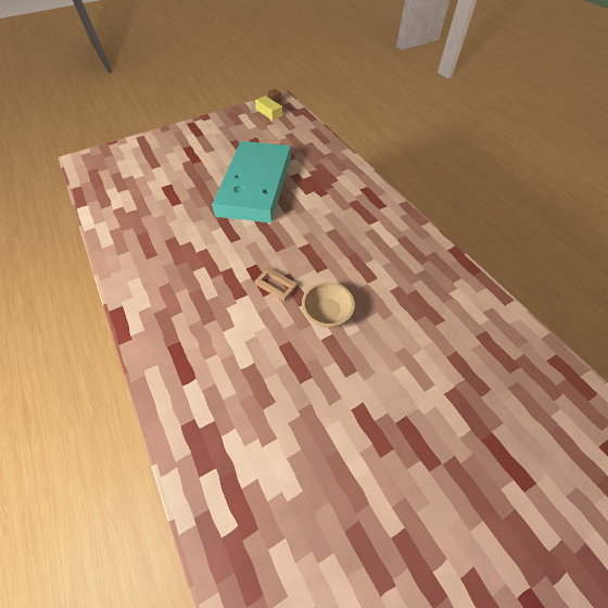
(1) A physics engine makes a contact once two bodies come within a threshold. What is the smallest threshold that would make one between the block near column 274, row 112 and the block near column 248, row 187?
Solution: 5.5 in.
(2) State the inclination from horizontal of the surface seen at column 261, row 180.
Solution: 0 degrees.
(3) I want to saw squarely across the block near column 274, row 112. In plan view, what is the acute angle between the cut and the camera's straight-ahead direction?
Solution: 50 degrees.
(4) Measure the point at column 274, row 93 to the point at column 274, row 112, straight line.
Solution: 3.0 in.
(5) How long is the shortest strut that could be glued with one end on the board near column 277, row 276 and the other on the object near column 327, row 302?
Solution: 1.1 in.
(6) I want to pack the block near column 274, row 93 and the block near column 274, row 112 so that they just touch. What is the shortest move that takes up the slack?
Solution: 0.6 in.
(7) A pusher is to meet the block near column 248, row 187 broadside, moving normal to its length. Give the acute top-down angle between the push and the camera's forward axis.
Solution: 81 degrees.
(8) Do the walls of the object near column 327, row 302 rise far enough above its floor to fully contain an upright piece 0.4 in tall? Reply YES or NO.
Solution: YES.
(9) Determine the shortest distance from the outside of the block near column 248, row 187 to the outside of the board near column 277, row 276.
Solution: 4.5 in.
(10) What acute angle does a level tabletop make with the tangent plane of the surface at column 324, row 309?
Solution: 0 degrees.
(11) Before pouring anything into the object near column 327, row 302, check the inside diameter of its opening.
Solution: 2.8 in.
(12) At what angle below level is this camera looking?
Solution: 57 degrees.
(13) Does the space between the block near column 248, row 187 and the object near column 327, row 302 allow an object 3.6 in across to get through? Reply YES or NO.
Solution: YES.
